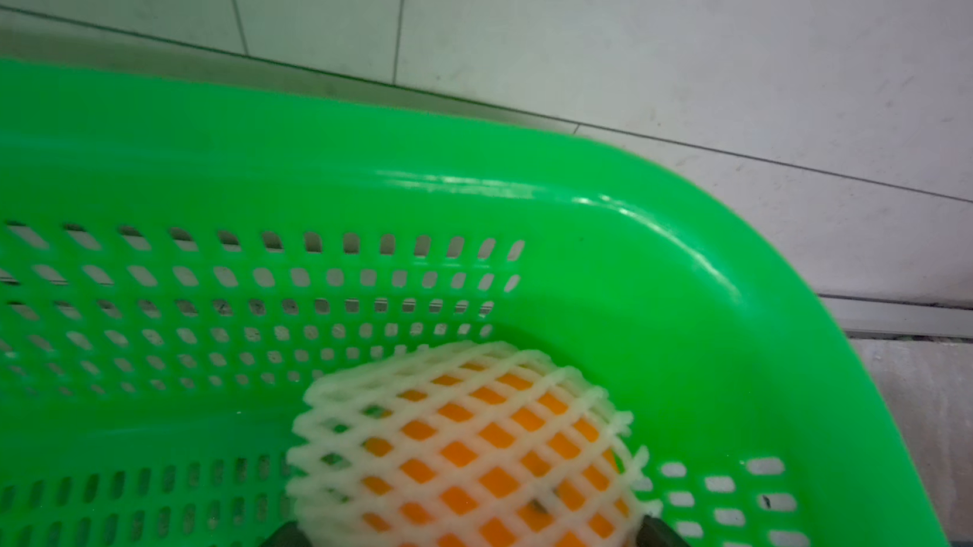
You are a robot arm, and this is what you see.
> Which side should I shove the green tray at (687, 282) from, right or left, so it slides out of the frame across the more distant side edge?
Right.
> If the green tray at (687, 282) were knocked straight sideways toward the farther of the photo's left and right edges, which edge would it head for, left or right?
Left.
